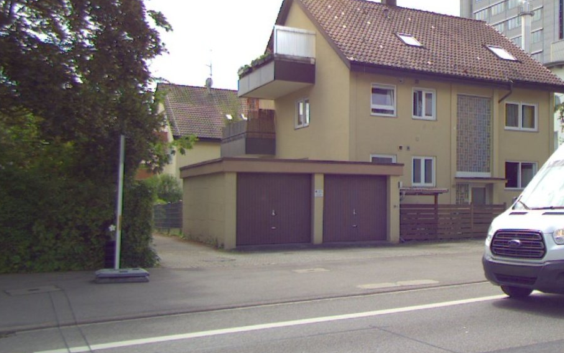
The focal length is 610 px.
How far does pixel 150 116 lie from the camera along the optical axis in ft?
45.0

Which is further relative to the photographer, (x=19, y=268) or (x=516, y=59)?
(x=516, y=59)

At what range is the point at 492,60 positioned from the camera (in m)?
27.2

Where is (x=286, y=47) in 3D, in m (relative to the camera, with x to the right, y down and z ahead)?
(0.27, -5.32, 26.58)

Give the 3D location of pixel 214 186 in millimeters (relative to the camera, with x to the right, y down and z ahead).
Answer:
(-1952, 290, 19071)

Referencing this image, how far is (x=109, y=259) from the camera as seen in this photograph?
37.2 feet

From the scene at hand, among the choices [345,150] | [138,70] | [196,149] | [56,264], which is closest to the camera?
[138,70]

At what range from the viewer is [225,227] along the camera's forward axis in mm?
18517

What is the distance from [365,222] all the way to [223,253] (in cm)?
578

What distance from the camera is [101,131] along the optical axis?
1227 cm

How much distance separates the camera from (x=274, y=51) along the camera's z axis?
26370 millimetres

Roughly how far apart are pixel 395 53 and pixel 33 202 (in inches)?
632

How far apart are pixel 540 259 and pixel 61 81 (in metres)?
8.46

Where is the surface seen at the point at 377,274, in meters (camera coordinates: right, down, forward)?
(1.85, 1.84, 11.76)

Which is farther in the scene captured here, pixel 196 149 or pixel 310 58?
pixel 196 149

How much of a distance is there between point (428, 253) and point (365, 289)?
569 centimetres

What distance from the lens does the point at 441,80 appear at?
25.3 meters

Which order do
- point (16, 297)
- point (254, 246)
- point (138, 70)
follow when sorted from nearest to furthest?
point (16, 297) → point (138, 70) → point (254, 246)

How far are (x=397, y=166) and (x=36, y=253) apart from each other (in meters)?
11.6

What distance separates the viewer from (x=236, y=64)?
2984cm

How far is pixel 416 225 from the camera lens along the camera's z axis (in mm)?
21430

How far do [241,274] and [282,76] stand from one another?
15558 mm

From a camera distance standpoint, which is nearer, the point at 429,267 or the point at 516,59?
the point at 429,267
